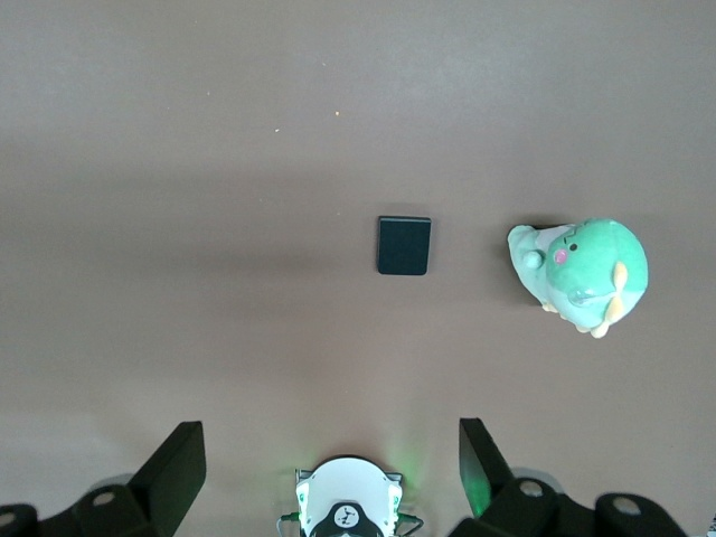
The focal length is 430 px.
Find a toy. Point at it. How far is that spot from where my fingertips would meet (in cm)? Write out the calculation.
Where the fingertips would meet: pixel (332, 427), depth ≈ 16.4 cm
Toy: pixel (585, 269), depth ≈ 45.6 cm
Ahead = object depth - fingertip depth = 45.6 - 16.4 = 29.2 cm
Right of the fingertips ≈ 24.9 cm
Down from the fingertips ≈ -6.1 cm
Straight-line distance = sqrt(ahead^2 + right^2 + down^2) = sqrt(29.2^2 + 24.9^2 + (-6.1)^2) = 38.9 cm
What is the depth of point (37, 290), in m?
0.655
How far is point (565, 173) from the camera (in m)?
0.586
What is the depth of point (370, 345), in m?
0.681
